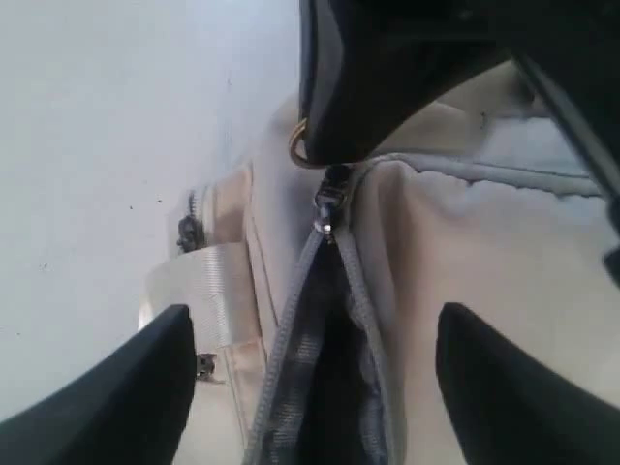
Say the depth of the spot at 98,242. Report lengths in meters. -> In camera coordinates, the spot at 98,242 has a depth of 0.365 meters.
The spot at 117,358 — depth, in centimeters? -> The spot at 117,358 sits 9.0 centimeters from the camera.
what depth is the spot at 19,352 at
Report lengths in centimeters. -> From the lens, the spot at 19,352 is about 35.1 centimeters away.
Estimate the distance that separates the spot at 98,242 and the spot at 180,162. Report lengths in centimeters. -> Straight-line distance, the spot at 98,242 to the spot at 180,162: 8.7 centimeters.
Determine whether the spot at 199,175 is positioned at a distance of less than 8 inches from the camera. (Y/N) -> N.
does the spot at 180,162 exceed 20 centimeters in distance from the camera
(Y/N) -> Y.
